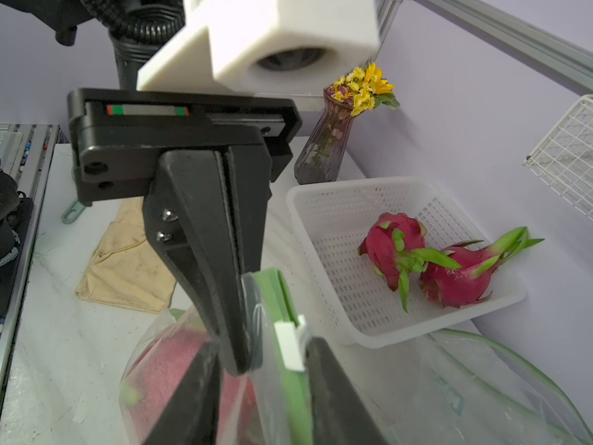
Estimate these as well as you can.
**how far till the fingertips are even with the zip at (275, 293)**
1.3cm

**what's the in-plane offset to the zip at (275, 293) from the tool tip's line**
0.5cm right; 1.2cm up

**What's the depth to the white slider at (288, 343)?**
9.2cm

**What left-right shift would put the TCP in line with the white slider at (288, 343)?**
0.8cm right

